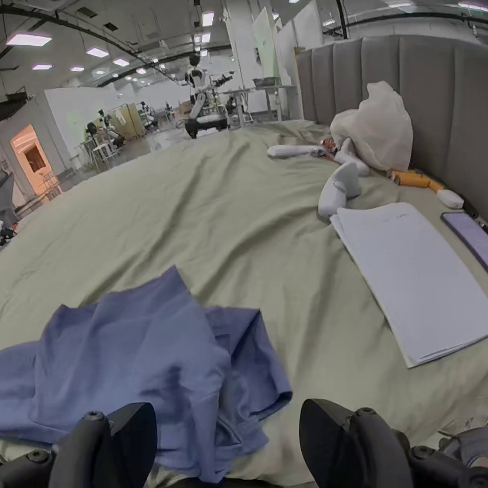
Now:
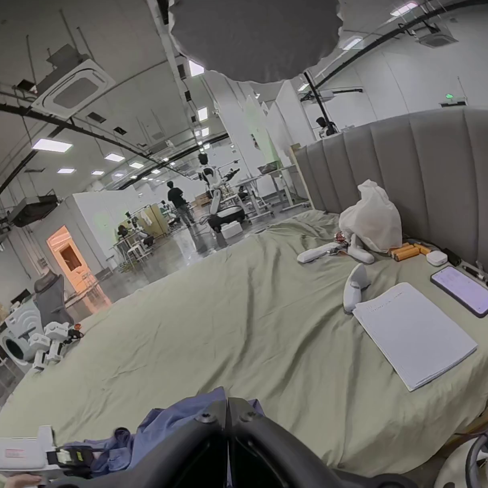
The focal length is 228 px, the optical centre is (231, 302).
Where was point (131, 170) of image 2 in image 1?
[114, 68]
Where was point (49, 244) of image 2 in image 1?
[12, 145]
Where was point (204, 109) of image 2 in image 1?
[210, 14]
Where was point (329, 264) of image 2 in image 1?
[307, 163]
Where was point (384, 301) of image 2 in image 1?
[380, 217]
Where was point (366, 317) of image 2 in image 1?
[350, 230]
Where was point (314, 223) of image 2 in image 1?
[299, 128]
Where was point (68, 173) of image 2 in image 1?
[44, 69]
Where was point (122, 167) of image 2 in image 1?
[105, 64]
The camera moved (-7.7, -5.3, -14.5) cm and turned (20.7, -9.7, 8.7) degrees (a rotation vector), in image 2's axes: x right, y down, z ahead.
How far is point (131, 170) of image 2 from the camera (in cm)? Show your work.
Same point in image 1: (114, 68)
Lens distortion: too large to triangulate
Depth by eye: about 629.9 cm
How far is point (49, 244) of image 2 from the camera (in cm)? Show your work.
Same point in image 1: (12, 145)
Lens distortion: too large to triangulate
Depth by eye: about 579.5 cm
